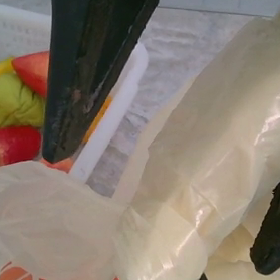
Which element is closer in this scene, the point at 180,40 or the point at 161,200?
the point at 161,200

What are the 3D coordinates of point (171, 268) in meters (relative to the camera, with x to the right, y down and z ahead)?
(0.006, 0.023, 0.070)

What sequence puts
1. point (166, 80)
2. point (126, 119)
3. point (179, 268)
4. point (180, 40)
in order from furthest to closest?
point (180, 40), point (166, 80), point (126, 119), point (179, 268)

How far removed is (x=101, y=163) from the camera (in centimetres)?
45.3

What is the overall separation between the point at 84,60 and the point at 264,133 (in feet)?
0.13

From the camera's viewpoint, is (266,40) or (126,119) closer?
(266,40)

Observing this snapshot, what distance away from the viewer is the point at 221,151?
77mm

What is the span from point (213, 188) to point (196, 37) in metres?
0.53

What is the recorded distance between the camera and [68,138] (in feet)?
0.30

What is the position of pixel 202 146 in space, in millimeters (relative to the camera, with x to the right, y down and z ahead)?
(13, 1, 79)

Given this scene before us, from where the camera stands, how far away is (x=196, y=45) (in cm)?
56.5

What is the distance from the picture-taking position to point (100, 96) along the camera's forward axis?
101 millimetres

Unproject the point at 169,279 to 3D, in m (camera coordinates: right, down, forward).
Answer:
(0.005, 0.025, 0.070)

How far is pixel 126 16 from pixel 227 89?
0.04 metres

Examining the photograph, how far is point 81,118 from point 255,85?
0.04 metres

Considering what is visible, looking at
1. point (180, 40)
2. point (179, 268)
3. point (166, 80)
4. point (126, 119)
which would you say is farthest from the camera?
point (180, 40)

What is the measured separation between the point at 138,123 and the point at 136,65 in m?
0.11

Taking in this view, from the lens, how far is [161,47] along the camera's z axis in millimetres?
567

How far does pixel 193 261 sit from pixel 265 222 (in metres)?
0.03

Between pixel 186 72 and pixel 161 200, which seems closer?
pixel 161 200

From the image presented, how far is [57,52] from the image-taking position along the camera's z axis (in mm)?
78

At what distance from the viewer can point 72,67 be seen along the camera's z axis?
0.08 m

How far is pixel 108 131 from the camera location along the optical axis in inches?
13.69
